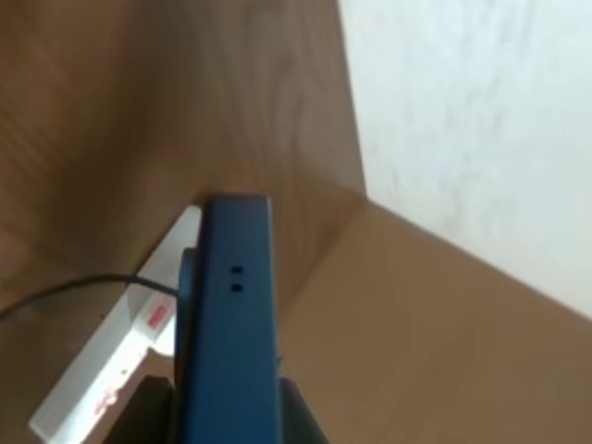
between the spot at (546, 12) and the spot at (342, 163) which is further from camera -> The spot at (342, 163).
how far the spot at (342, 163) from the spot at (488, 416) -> Roughly 33.6cm.
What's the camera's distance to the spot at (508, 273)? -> Roughly 94.4cm.
